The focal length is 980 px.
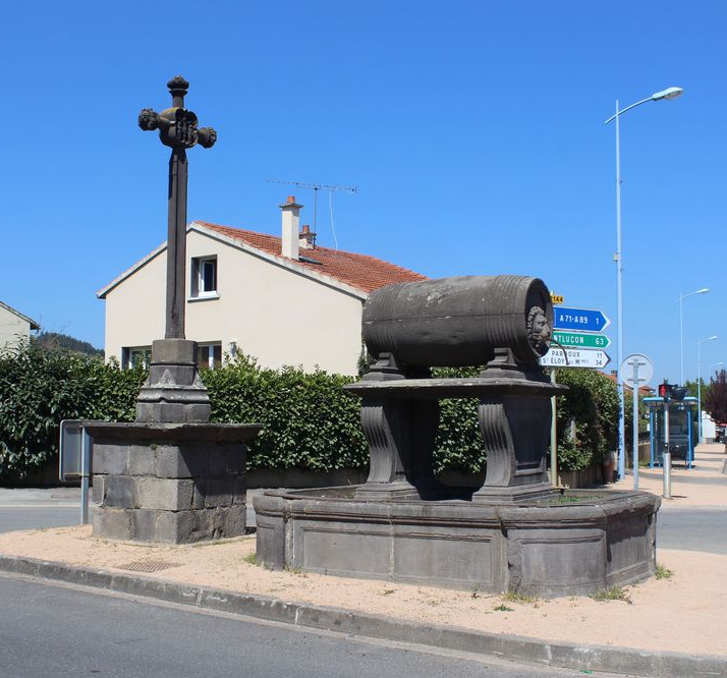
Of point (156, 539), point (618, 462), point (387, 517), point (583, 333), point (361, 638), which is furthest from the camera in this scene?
point (618, 462)

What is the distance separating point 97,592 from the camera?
8.68 metres

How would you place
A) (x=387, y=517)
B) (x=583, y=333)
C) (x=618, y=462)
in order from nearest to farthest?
1. (x=387, y=517)
2. (x=583, y=333)
3. (x=618, y=462)

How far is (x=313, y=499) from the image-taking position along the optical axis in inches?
345

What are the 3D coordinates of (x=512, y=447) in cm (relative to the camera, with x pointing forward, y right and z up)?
(856, 130, -95)

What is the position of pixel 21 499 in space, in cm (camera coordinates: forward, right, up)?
(1929, -673, -316)

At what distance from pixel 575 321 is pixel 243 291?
12863 mm

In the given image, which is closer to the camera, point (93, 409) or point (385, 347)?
point (385, 347)

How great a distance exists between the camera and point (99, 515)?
11232 mm

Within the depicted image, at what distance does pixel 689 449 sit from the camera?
3377cm

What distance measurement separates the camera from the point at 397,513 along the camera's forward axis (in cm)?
816

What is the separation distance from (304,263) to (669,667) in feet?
78.5

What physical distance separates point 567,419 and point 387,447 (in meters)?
13.1

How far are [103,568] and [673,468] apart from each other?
2791cm

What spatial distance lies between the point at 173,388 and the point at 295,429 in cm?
953

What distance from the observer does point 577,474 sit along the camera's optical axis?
22.5 metres

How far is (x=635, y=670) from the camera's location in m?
6.03

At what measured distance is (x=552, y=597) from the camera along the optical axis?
25.1ft

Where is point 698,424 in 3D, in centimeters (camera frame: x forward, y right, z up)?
(5685, 1943, -493)

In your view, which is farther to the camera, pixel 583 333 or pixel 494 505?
pixel 583 333

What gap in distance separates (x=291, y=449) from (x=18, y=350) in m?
6.49

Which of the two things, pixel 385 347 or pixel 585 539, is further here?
pixel 385 347

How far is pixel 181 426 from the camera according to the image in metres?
10.6
